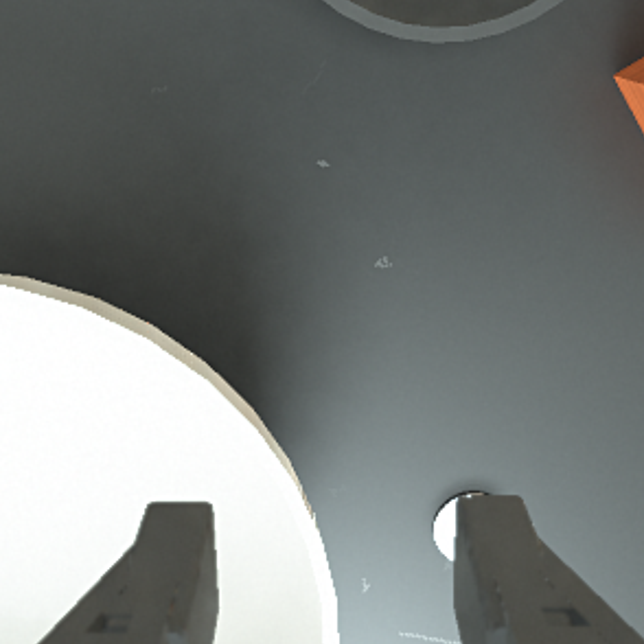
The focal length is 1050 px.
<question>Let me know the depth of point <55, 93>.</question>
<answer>~0.239 m</answer>
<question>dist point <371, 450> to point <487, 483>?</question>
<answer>~0.031 m</answer>
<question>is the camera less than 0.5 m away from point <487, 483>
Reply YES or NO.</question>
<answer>YES</answer>
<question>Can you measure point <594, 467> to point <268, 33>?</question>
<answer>~0.134 m</answer>
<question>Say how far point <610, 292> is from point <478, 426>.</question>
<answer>~0.046 m</answer>
